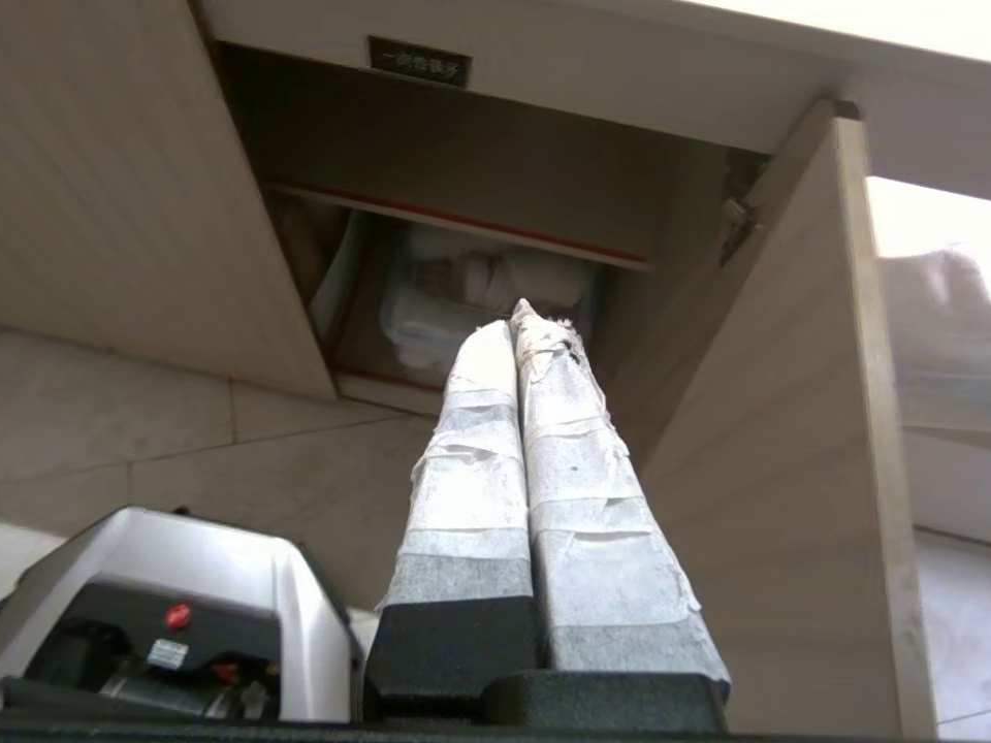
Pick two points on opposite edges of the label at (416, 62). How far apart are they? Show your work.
Actual span ≈ 6.8 cm
Endpoints: (368, 52), (468, 74)
Apparent span = sqrt((468 - 368)^2 + (74 - 52)^2) = 102 px
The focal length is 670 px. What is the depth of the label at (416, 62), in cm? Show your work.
Distance from the camera = focal length * actual span / apparent span = 670 * 6.8 / 102 = 44.7 cm
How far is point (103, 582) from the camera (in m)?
0.871
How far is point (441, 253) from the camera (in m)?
1.016
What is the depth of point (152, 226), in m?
0.694
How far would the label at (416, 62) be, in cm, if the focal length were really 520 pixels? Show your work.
Distance from the camera = focal length * actual span / apparent span = 520 * 6.8 / 102 = 34.7 cm
